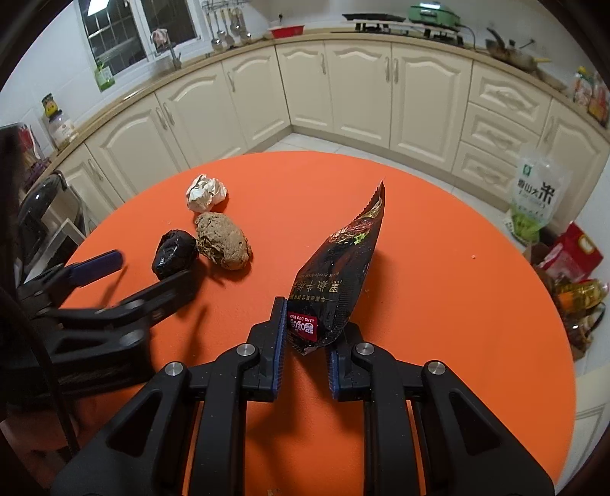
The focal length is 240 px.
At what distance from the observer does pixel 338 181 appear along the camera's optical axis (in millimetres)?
196

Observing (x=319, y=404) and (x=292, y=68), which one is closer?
(x=319, y=404)

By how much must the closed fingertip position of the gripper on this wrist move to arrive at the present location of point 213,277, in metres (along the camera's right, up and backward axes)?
(-0.062, 0.015, -0.024)

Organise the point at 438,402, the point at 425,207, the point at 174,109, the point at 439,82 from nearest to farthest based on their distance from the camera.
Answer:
the point at 438,402 < the point at 425,207 < the point at 439,82 < the point at 174,109

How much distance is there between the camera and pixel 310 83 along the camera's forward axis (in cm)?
124.0

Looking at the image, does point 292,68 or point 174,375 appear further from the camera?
point 292,68

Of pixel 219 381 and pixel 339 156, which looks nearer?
pixel 219 381

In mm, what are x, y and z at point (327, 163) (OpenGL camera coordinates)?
(24, 80, -215)

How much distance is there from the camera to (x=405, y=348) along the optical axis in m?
0.108

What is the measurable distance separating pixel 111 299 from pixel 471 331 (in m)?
0.272

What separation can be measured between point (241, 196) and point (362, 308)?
141 mm

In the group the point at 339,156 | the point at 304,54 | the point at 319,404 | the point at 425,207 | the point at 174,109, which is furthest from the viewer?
the point at 304,54

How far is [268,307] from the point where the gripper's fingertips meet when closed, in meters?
0.022

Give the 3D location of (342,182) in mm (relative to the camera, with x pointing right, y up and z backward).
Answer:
(34, 55, -194)

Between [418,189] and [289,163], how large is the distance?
0.125 m

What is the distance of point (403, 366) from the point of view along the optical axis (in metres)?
0.074

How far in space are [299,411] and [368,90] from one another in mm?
1393

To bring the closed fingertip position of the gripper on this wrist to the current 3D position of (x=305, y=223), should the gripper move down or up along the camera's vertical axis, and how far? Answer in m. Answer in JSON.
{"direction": "up", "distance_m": 0.053}

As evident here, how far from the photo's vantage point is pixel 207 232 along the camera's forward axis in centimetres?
14.3

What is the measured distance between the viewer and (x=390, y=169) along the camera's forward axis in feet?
0.648

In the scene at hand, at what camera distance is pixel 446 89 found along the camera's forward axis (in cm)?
76.6

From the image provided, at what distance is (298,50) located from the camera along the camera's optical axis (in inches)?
42.56

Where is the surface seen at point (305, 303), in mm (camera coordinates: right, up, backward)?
(1, -24, -99)

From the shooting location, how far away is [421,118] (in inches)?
38.46

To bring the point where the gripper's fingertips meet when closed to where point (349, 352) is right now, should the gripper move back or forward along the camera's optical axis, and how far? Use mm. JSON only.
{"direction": "back", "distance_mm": 48}

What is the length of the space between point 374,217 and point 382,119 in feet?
4.370

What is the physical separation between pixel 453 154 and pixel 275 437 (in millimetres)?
1348
